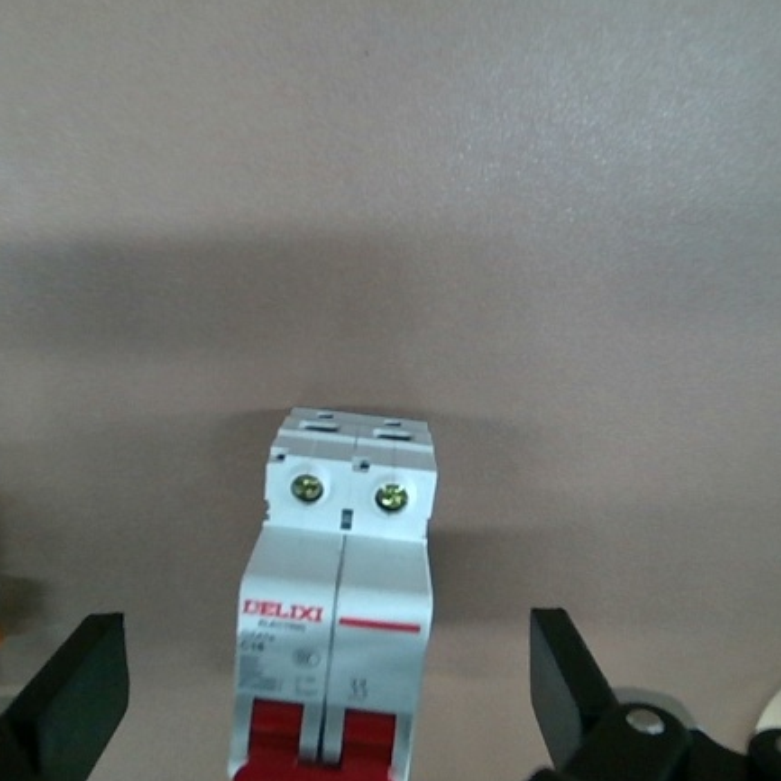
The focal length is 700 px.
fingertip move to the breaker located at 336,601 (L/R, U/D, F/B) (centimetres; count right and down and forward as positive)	(+0.3, -2.0, -3.1)
